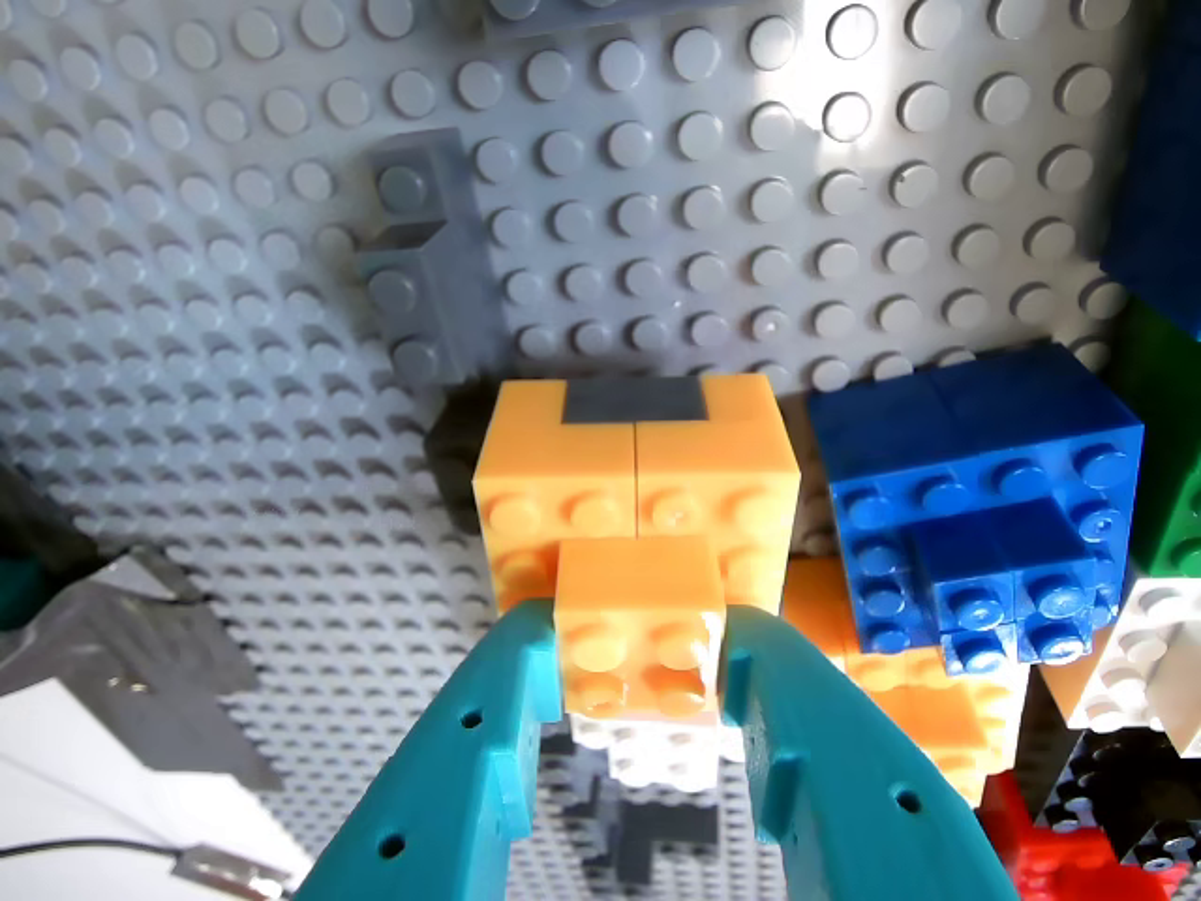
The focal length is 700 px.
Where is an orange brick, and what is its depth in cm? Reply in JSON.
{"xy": [640, 609], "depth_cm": 6.9}
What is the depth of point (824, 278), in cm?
8.7
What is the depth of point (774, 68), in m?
0.073
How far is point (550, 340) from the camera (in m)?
0.095
